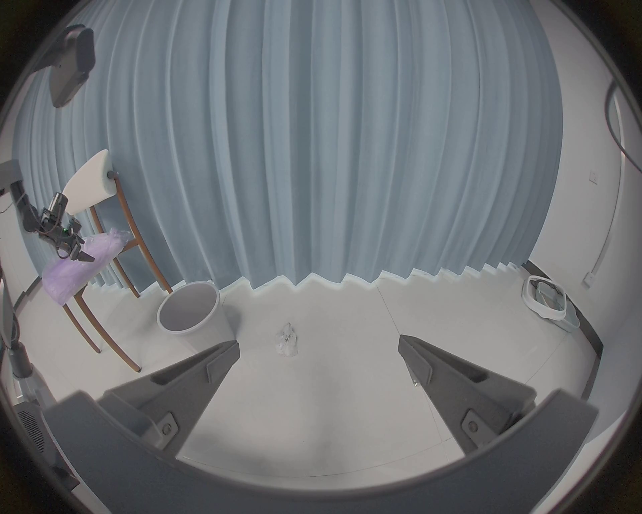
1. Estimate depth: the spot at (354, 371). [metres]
~0.497 m
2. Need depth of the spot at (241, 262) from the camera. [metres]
~0.827 m
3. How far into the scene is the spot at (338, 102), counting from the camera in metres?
~0.443 m
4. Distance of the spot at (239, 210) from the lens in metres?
~0.592 m
